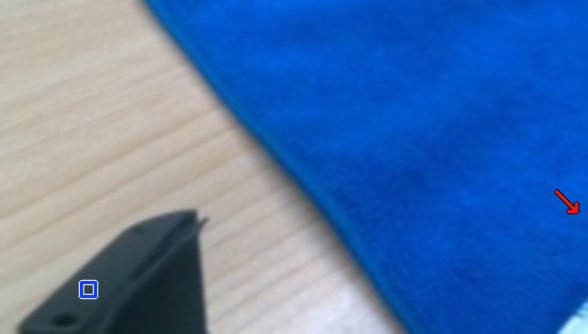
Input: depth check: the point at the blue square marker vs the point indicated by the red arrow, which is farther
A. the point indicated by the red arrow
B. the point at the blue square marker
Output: A
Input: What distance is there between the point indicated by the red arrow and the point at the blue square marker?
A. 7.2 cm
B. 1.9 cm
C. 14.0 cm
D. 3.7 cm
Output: C
